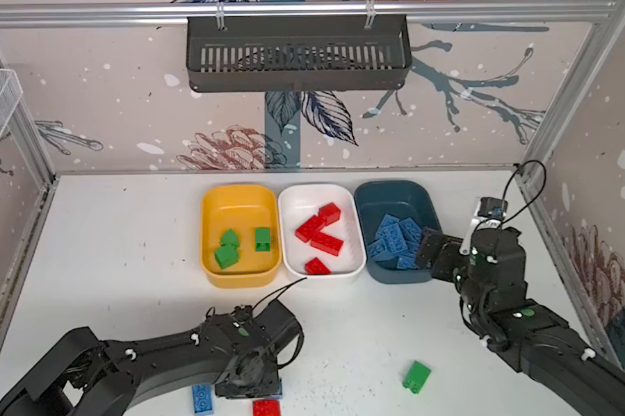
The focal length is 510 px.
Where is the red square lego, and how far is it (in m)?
(329, 213), 1.115 m
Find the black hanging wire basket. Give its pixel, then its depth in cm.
(365, 59), 107.8 cm
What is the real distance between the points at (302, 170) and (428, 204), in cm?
33.4
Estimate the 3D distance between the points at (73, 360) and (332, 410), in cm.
53.2
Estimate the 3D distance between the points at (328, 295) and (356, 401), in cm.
21.3
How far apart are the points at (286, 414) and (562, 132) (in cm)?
87.7
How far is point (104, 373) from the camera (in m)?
0.494
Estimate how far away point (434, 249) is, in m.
0.785
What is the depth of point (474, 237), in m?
0.668
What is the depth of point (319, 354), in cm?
93.4
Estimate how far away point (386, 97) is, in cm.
113.6
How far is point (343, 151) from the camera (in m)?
1.245
